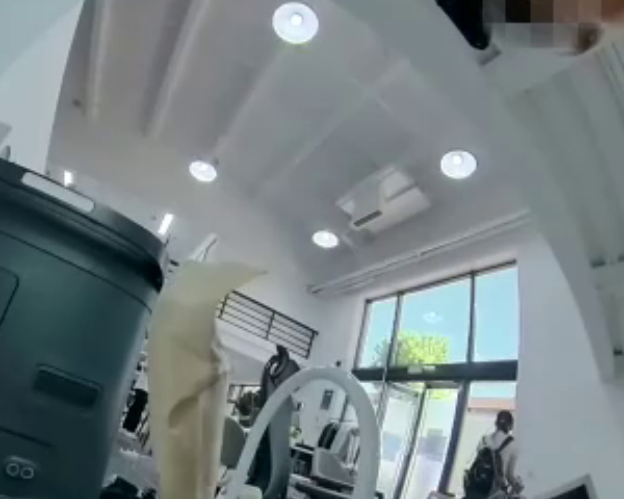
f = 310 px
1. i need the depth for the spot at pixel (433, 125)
5.05m
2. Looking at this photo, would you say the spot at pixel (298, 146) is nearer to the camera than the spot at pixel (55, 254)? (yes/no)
no
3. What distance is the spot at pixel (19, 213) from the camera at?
0.39m
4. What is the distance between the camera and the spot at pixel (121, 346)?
0.47m
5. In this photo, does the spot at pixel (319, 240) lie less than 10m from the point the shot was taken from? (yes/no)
yes
